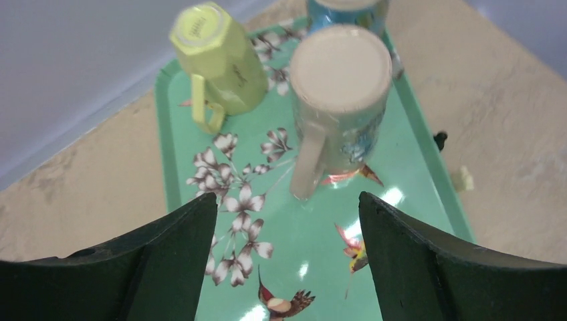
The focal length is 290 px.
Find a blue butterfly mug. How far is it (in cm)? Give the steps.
Pixel: (361, 13)
Opposite edges: (308, 18), (385, 18)
Apparent size = 385 − 308 = 77 px
Physical size ≈ 7.3 cm
Depth = focal length × physical size ÷ apparent size = 290 × 7.3 ÷ 77 = 27.5 cm
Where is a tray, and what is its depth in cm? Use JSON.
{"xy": [278, 243], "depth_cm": 31.7}
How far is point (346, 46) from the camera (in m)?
0.209
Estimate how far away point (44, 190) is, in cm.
38.6
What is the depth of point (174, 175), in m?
0.356
